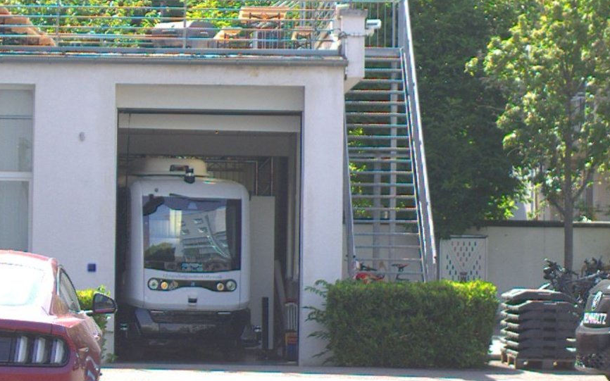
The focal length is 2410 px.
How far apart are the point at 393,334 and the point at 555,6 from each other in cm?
1570

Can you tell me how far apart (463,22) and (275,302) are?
8743mm

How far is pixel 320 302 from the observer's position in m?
34.7

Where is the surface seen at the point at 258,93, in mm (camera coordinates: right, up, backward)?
(-618, 1271, -31916)

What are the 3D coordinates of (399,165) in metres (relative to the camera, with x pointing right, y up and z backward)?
(1.46, 0.38, -37.60)

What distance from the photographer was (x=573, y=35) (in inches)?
1489

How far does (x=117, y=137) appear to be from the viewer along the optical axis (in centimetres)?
3124

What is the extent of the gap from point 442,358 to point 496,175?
13.3 meters

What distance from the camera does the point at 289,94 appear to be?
105 feet

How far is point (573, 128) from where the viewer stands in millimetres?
37934

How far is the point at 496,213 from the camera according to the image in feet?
138

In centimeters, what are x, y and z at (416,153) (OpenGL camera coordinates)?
(185, 61, -4012)

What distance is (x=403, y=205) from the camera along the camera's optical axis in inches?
1479

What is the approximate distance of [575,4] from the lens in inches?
1504

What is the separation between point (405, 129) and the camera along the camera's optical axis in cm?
4225
